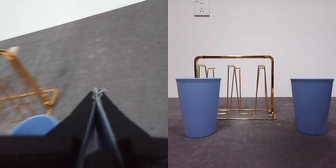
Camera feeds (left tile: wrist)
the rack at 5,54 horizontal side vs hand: left
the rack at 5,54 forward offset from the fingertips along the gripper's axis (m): 0.24
